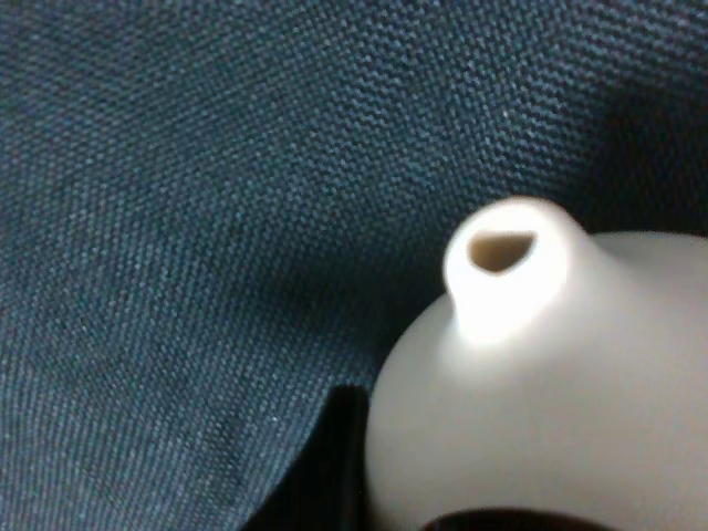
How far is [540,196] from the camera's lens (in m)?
0.117

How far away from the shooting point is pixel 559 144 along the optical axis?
0.371ft

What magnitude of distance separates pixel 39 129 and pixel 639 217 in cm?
11.1

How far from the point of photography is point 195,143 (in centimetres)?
12.4

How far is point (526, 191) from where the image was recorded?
0.384 ft

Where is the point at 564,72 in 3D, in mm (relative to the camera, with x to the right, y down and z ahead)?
(33, -32, 109)

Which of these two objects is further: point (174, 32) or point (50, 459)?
point (50, 459)

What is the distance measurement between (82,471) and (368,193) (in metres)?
0.101

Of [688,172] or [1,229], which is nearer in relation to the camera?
[688,172]

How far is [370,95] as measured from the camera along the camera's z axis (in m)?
0.115

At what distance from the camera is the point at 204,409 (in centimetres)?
14.9

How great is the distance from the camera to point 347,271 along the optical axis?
0.424ft

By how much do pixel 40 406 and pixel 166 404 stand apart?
0.103 ft

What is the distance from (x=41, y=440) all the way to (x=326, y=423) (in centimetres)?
9.5

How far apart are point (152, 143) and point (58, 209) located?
0.086 feet

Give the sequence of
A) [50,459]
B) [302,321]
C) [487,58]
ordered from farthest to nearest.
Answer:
[50,459] → [302,321] → [487,58]

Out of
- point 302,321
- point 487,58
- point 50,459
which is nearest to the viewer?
point 487,58

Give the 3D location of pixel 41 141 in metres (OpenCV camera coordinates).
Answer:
(-0.061, -0.025, 0.129)

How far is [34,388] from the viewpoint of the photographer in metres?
0.155

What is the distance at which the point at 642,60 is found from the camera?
0.106 meters

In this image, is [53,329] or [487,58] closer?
[487,58]

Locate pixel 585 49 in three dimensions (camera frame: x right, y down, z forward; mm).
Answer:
(36, -35, 107)

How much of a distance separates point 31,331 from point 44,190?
1.32 inches
